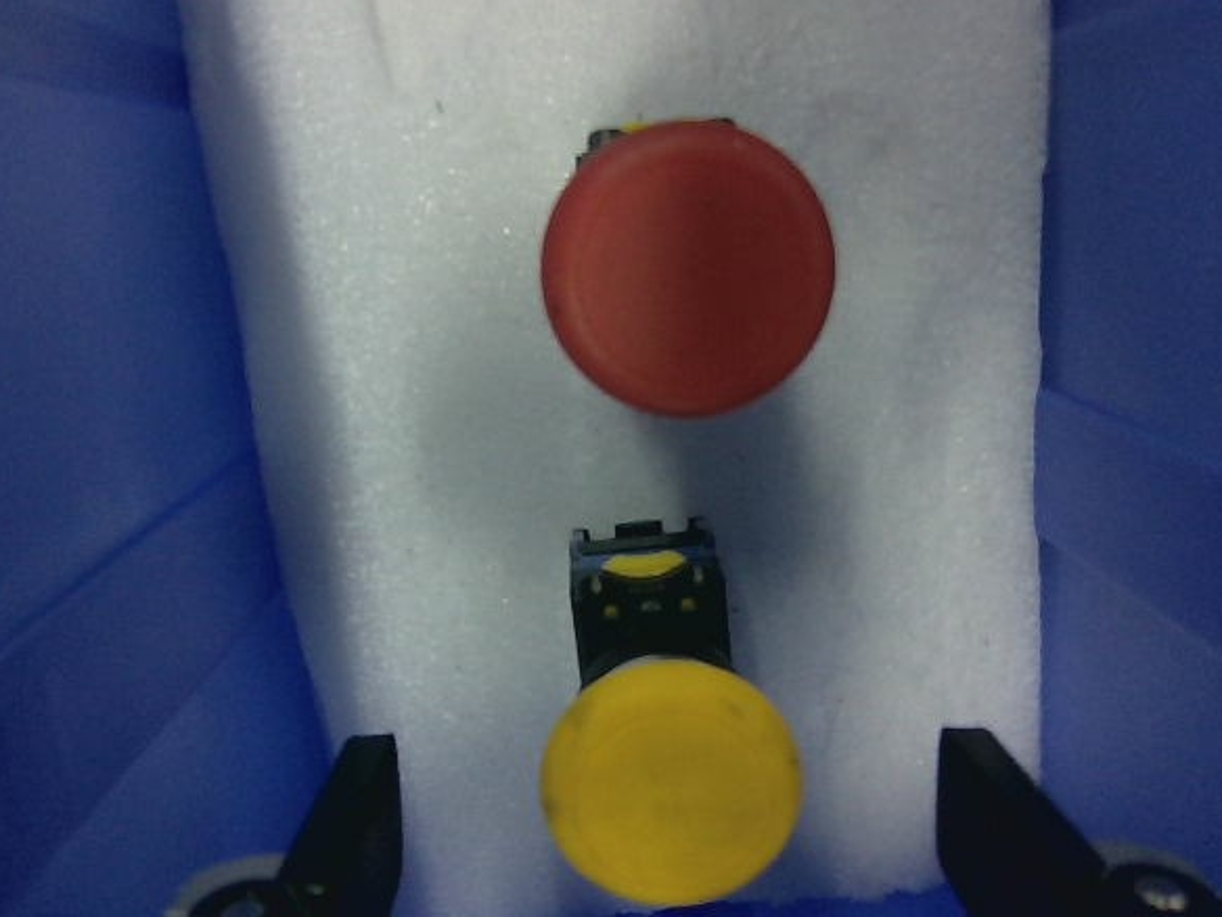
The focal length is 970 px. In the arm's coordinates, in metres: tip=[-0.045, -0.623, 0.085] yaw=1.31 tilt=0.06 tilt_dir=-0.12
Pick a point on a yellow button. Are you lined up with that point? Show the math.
Yellow button: at (668, 781)
Spot straight below the gripper: (662, 766)
Gap right in the picture: about -0.001 m
Gap up in the picture: about 0.010 m
Picture right, in the arm's axes = (cos(yaw), sin(yaw)) = (cos(1.31), sin(1.31)) = (0.258, 0.966)
Picture up, in the arm's axes = (-sin(yaw), cos(yaw)) = (-0.966, 0.258)
Move = gap right * picture right + gap up * picture up = -0.001 * (0.258, 0.966) + 0.010 * (-0.966, 0.258) = (-0.010, 0.002) m
Target = tip + move = (-0.045, -0.623) + (-0.010, 0.002) = (-0.055, -0.621) m
Length of the move = sqrt((-0.010)^2 + 0.002^2) = 0.010 m
Lined up (within 0.02 m)? 0.010 < 0.02, so yes
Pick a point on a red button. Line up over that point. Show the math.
Red button: at (685, 294)
Spot straight below the gripper: (662, 766)
Gap right in the picture: about 0.002 m
Gap up in the picture: about 0.079 m
Picture right, in the arm's axes = (cos(yaw), sin(yaw)) = (cos(1.31), sin(1.31)) = (0.258, 0.966)
Picture up, in the arm's axes = (-sin(yaw), cos(yaw)) = (-0.966, 0.258)
Move = gap right * picture right + gap up * picture up = 0.002 * (0.258, 0.966) + 0.079 * (-0.966, 0.258) = (-0.076, 0.022) m
Target = tip + move = (-0.045, -0.623) + (-0.076, 0.022) = (-0.121, -0.601) m
Length of the move = sqrt((-0.076)^2 + 0.022^2) = 0.079 m
Lined up before moving (within 0.02 m)? 0.079 >= 0.02, so no
